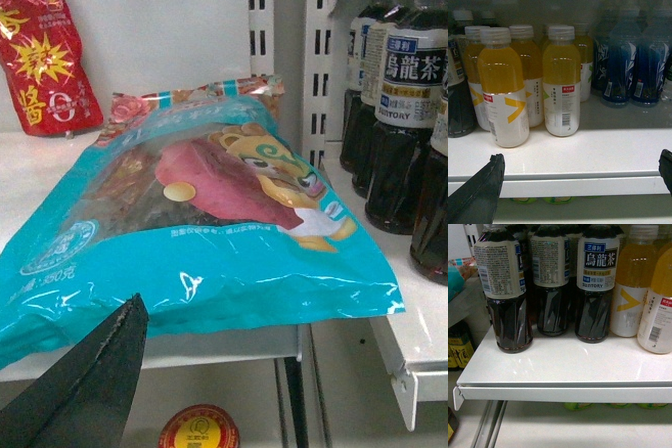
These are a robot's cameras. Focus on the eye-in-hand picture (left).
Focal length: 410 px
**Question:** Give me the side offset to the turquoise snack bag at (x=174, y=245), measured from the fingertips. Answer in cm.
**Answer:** left: 6.0cm

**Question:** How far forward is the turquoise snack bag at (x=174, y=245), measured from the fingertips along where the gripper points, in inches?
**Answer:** about 3.7in

